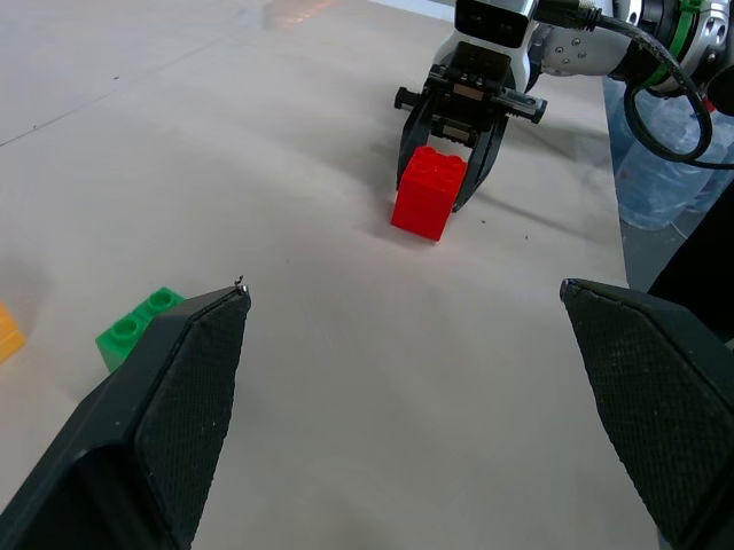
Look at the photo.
(1) Can you see whether the point at <705, 419> or the point at <374, 237> is farther from the camera?
Solution: the point at <374, 237>
(2) Can you see whether the point at <512, 284> or the point at <49, 457> is farther from the camera?
Solution: the point at <512, 284>
(3) Can you see whether the point at <532, 185> or the point at <607, 279> is farther from the camera?
Solution: the point at <532, 185>
(4) Is the point at <354, 182> less than 40 cm from the camera? (yes/no)
Solution: yes
